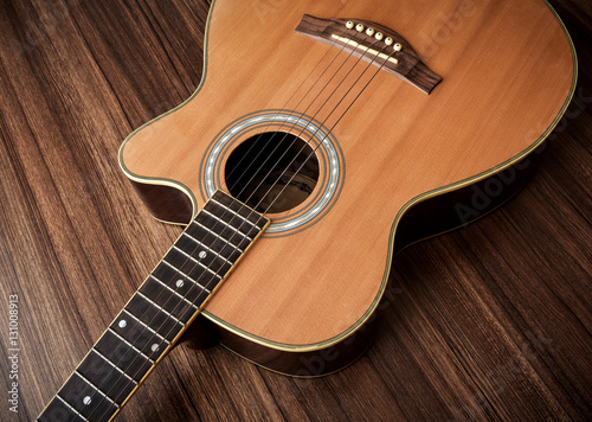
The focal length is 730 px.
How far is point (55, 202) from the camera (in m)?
0.85
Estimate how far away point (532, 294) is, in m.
0.78
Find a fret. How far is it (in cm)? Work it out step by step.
Pixel: (226, 230)
Edge pixels: (195, 217), (250, 241)
Size in pixels = √((250 − 195)² + (241 − 217)²) = 60 px
Real size ≈ 5.6 cm
Distance = focal length × real size ÷ size in pixels = 730 × 5.6 ÷ 60 = 68.1 cm
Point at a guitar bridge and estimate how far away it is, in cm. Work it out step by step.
Pixel: (372, 48)
Edge pixels: (303, 16), (441, 78)
Size in pixels = √((441 − 303)² + (78 − 16)²) = 151 px
Real size ≈ 15.8 cm
Distance = focal length × real size ÷ size in pixels = 730 × 15.8 ÷ 151 = 76.4 cm
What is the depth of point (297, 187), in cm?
79.5
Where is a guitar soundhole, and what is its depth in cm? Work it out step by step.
Pixel: (272, 172)
Edge pixels: (225, 177), (317, 167)
Size in pixels = √((317 − 225)² + (177 − 167)²) = 93 px
Real size ≈ 9.9 cm
Distance = focal length × real size ÷ size in pixels = 730 × 9.9 ÷ 93 = 77.7 cm
